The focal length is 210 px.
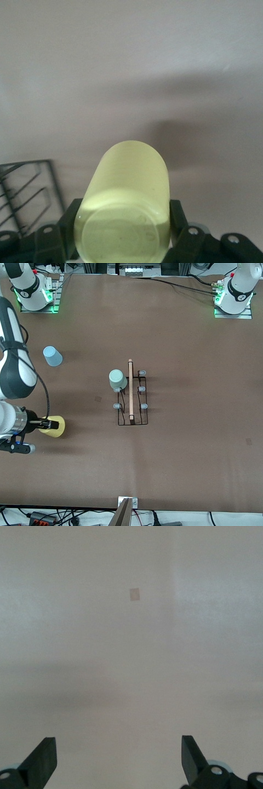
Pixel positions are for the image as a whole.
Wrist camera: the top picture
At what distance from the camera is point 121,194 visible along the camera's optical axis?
0.121 metres

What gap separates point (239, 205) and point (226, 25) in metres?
0.276

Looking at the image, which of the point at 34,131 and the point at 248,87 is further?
the point at 34,131

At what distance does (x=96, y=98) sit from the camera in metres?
0.349

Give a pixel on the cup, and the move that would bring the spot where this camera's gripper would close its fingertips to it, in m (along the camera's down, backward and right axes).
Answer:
(123, 202), offset (-0.021, 0.045, -0.002)

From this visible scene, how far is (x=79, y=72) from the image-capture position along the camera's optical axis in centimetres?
34.4

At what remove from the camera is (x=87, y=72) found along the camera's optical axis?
0.341 metres

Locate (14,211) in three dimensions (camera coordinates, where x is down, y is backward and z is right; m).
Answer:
(0.172, -0.462, -0.248)

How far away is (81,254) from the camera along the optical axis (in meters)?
0.125

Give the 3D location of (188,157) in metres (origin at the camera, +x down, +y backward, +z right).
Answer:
(0.043, -0.337, 0.092)

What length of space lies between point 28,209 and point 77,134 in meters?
0.215

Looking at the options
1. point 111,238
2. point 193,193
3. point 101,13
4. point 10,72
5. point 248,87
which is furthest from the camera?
point 10,72

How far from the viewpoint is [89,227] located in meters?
0.122

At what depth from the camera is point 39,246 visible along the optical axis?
103 mm

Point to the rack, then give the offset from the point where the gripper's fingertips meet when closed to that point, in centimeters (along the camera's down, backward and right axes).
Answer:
(17,194), offset (7.0, -28.6, -23.4)

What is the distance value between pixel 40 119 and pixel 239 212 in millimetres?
377

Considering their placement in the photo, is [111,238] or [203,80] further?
[203,80]

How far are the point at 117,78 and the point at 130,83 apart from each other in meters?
0.022

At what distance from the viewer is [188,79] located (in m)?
0.305
